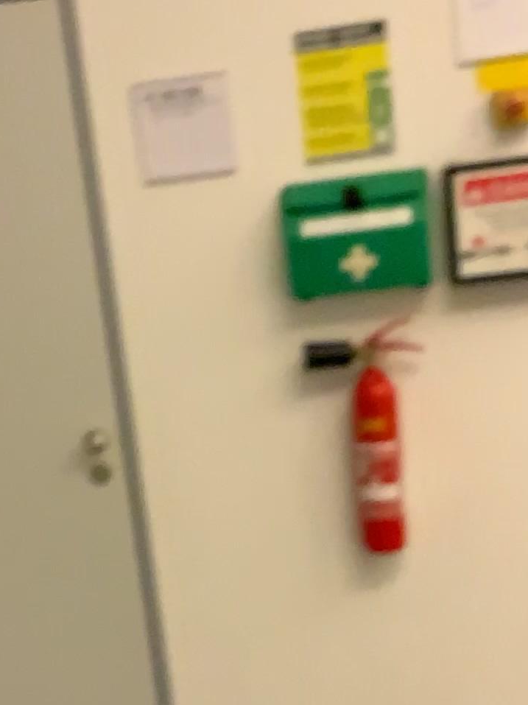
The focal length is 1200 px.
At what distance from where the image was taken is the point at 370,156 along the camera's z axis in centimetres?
270

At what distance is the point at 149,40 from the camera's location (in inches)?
106

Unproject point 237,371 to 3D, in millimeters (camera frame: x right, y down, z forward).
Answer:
(-62, 45, 2792)

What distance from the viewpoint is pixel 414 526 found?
9.24 feet

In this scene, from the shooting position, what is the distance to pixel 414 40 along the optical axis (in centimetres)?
265

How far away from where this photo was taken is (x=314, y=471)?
282cm

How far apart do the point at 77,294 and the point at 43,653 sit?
881mm

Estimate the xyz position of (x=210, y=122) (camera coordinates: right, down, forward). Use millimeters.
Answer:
(-121, -507, 2710)

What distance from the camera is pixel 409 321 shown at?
2.75 meters

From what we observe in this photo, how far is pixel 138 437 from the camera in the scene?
284cm

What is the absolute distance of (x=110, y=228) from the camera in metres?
2.76

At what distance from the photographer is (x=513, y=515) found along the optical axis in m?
2.79

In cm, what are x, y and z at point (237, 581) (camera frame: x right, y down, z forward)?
(-6, 55, 287)
